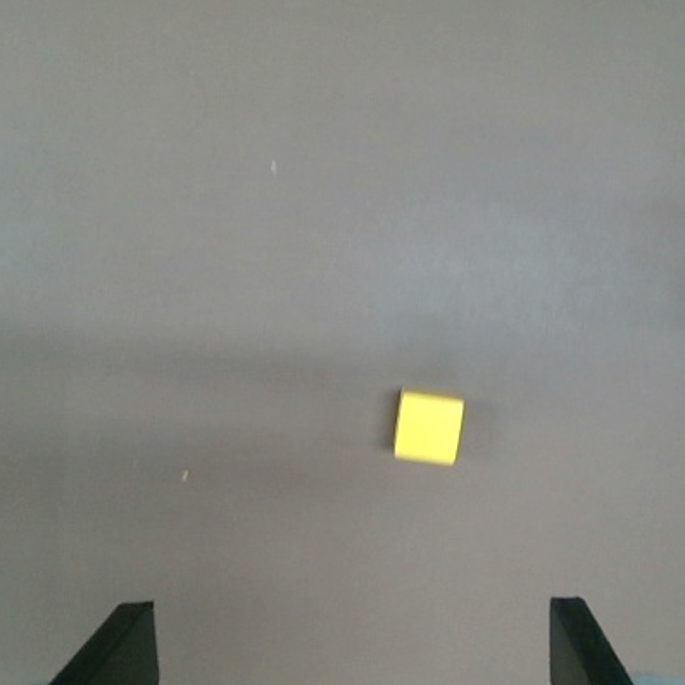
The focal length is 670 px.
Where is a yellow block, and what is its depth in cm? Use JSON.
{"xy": [430, 418], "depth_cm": 53.1}
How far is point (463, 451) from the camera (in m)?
0.58
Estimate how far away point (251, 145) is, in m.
0.56
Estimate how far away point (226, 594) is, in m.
0.59
